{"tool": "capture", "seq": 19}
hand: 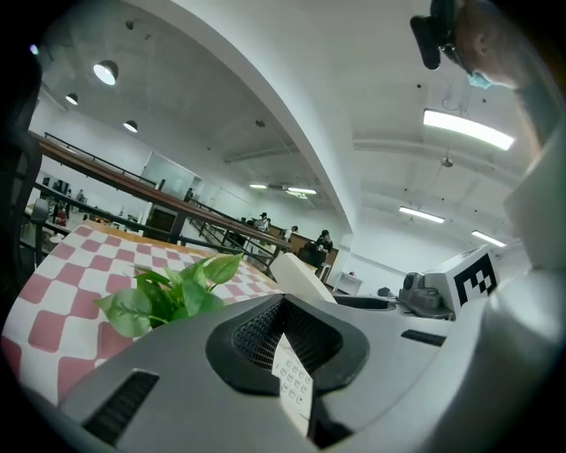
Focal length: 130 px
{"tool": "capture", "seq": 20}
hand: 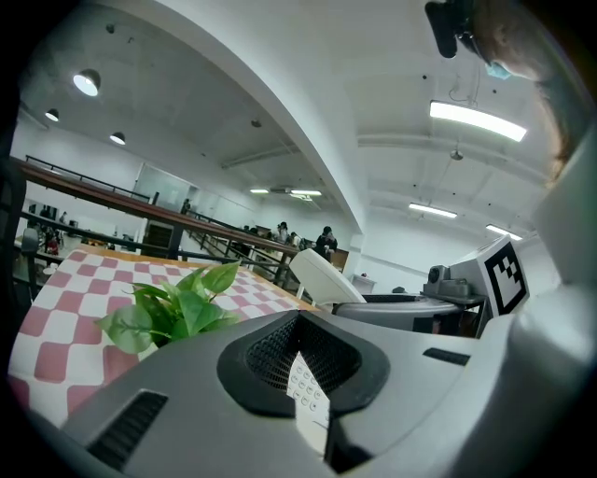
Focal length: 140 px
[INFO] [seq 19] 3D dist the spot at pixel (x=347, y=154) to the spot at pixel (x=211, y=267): 10 feet
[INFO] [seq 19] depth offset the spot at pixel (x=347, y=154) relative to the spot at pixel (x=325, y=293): 7 feet
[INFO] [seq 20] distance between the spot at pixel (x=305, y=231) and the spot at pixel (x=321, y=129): 14 feet
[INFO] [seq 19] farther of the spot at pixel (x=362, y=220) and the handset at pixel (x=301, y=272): the spot at pixel (x=362, y=220)
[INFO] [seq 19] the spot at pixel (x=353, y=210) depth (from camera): 12 feet
